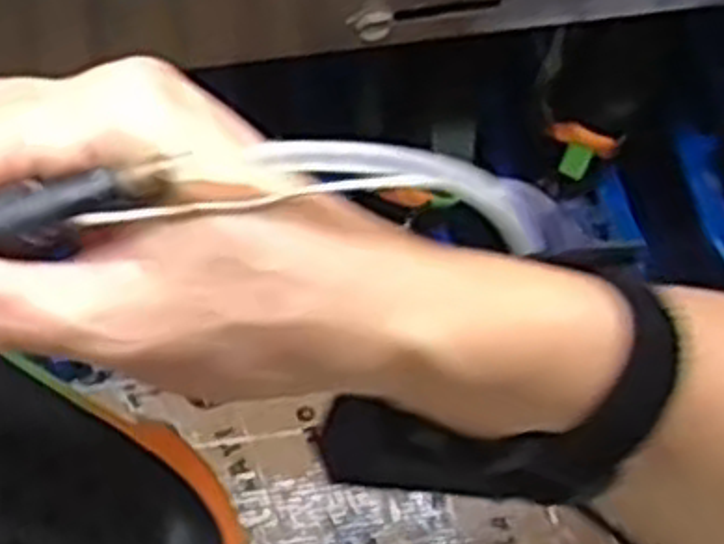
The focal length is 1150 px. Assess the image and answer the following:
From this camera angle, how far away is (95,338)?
26.2 cm

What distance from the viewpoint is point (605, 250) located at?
33.3 cm

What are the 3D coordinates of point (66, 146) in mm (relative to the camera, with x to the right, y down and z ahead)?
(-67, -29, 256)

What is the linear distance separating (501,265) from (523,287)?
0.010 m

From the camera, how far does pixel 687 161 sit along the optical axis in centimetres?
103.0

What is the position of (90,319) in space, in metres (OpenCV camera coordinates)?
(-0.063, 0.011, 0.261)

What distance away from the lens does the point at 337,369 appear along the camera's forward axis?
28.6 cm

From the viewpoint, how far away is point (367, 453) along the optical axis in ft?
1.196

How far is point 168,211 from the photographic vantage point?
25.9 centimetres

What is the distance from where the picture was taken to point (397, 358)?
0.949 ft

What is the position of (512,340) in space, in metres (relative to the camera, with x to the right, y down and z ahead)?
(0.036, 0.017, 0.302)

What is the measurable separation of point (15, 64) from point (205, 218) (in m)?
0.686

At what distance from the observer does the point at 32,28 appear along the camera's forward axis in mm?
880

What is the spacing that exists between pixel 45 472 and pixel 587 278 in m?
0.184

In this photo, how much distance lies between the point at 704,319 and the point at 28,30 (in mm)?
678

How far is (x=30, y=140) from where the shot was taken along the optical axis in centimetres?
25.6

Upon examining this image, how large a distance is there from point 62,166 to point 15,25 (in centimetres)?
67.3
